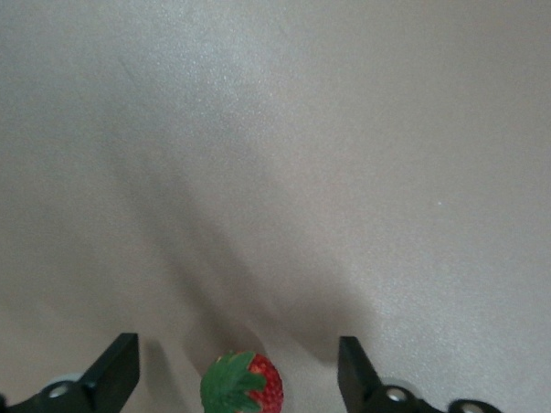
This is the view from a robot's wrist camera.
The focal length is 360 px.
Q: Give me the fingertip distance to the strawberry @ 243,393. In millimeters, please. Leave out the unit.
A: 32
